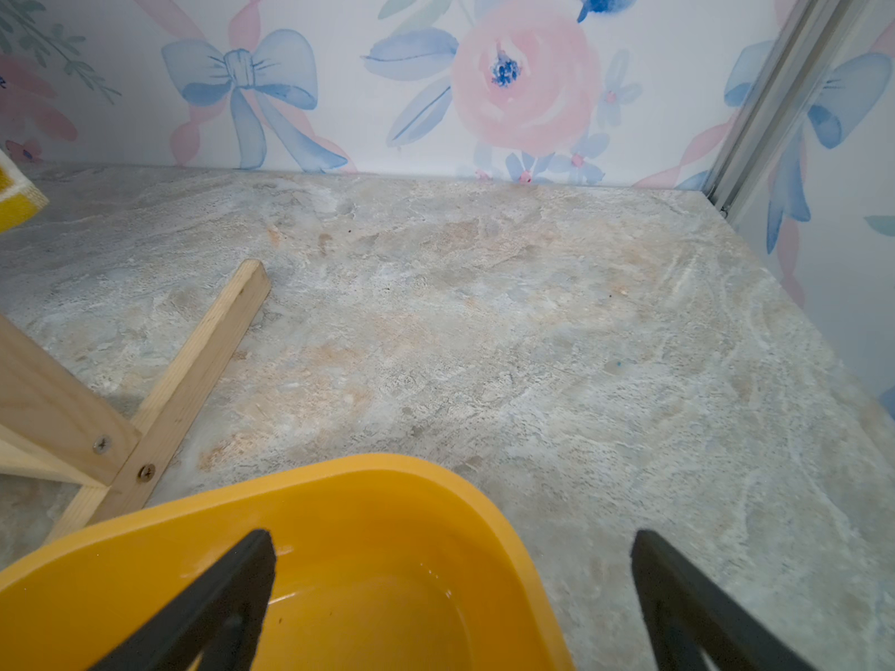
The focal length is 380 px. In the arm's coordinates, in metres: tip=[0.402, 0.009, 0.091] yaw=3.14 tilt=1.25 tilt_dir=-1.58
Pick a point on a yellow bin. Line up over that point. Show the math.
Yellow bin: at (409, 583)
Spot straight below the gripper: (452, 619)
Error right in the picture ≈ -0.018 m
Error up in the picture ≈ 0.012 m
Picture right, in the arm's axes = (cos(yaw), sin(yaw)) = (cos(3.14), sin(3.14)) = (-1.000, 0.002)
Picture up, in the arm's axes = (-sin(yaw), cos(yaw)) = (-0.002, -1.000)
Move = error right × picture right + error up × picture up = -0.018 × (-1.000, 0.002) + 0.012 × (-0.002, -1.000) = (0.018, -0.012) m
Goal = tip + move = (0.402, 0.009) + (0.018, -0.012) = (0.420, -0.003) m
Length of the move = √(0.018² + (-0.012)²) = 0.022 m
Lined up already (within 0.02 m)? 0.022 ≥ 0.02, so no
